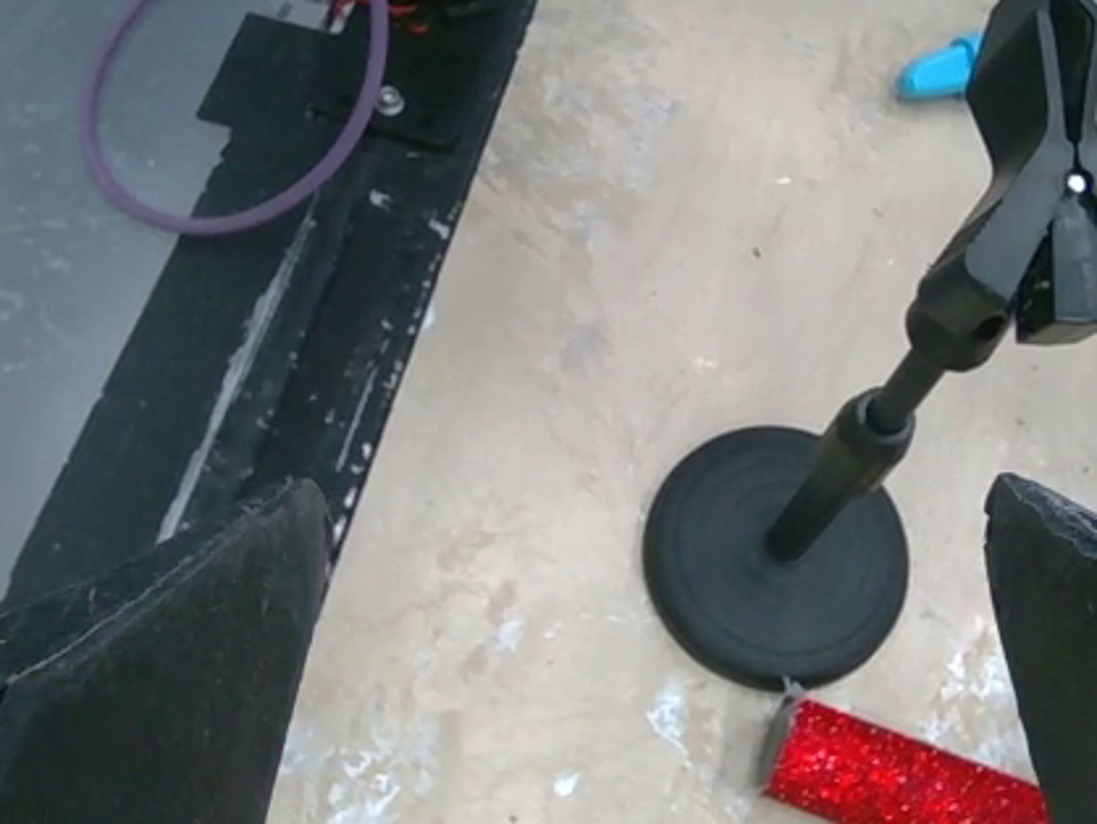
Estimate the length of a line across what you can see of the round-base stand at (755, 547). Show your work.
Physical size: about 10.7 cm
Edges: (670, 478), (877, 647)
Size in the image = sqrt((877 - 670)^2 + (647 - 478)^2) = 267 px
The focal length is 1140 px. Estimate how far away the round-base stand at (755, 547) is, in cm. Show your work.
Depth = focal length * physical size / size in the image = 1140 * 10.7 / 267 = 45.7 cm
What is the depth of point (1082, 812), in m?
0.115
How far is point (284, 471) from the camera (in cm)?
45.7
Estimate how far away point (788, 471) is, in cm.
48.1
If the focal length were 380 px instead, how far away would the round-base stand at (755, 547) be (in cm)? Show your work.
Depth = focal length * physical size / size in the image = 380 * 10.7 / 267 = 15.2 cm
